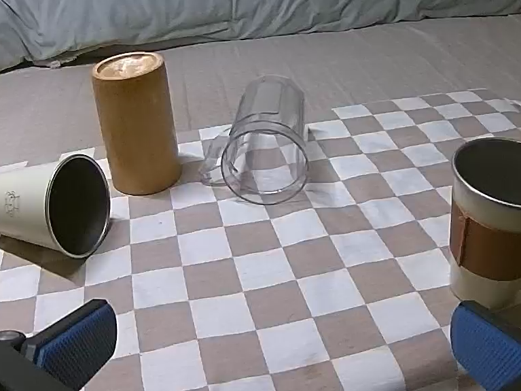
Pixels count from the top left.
Query: Is the checkered cloth nearer to the camera than the tan cylinder at 128,84, or the other way round?
Result: Going with the checkered cloth.
Query: How long would the tan cylinder at 128,84 be if I held it up to a ruler in cm?
Result: 13.4 cm end to end.
